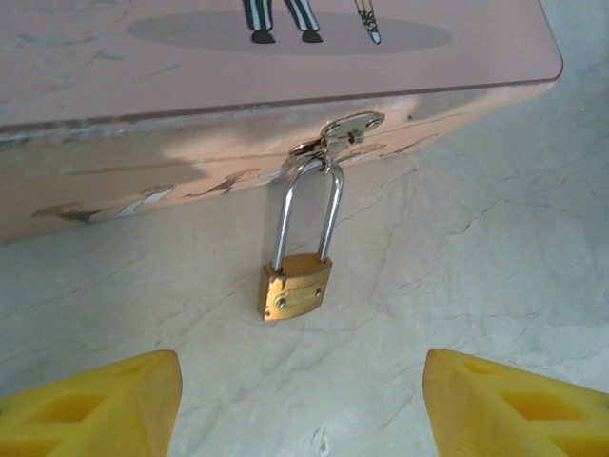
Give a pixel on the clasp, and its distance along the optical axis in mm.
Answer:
[342,128], 115 mm

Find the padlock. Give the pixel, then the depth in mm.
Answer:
(296,286), 154 mm

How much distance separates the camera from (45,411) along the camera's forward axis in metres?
0.07

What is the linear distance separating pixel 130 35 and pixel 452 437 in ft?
0.35

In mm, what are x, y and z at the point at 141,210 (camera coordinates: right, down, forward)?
(-62, -7, 147)

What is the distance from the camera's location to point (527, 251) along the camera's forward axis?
0.27m

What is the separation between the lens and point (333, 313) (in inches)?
7.22

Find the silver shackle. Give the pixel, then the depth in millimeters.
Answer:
(307, 214), 187 millimeters

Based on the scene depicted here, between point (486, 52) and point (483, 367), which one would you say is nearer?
point (483, 367)

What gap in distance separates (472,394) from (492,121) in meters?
0.27

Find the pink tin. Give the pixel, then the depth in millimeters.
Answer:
(190, 86), 78 millimeters

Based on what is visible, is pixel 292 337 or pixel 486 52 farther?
pixel 292 337

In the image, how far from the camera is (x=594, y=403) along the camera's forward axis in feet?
0.21

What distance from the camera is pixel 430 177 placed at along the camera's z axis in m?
0.23

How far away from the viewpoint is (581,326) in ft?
0.94

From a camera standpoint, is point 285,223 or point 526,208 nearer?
point 285,223

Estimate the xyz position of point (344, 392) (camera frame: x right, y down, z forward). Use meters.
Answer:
(0.022, 0.078, 0.178)

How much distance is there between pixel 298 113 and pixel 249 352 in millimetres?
108

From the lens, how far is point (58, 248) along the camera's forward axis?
0.13 meters

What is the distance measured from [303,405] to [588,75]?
1.425 feet

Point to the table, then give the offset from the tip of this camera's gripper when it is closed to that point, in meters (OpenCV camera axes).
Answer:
(495, 267), offset (0.131, -0.010, 0.156)

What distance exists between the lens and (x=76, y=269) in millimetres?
136
